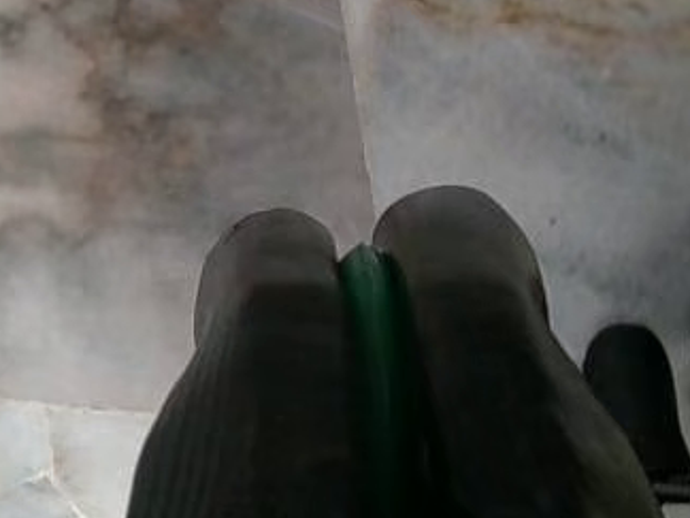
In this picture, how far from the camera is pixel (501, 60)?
I'd estimate 685 millimetres.
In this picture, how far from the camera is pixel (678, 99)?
I'd estimate 708 millimetres.
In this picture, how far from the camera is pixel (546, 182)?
I'd estimate 692 millimetres.
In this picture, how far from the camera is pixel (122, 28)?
I'd estimate 640 millimetres.
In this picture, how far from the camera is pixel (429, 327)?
I'd estimate 72 millimetres.
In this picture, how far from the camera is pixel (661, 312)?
I'd estimate 709 millimetres.
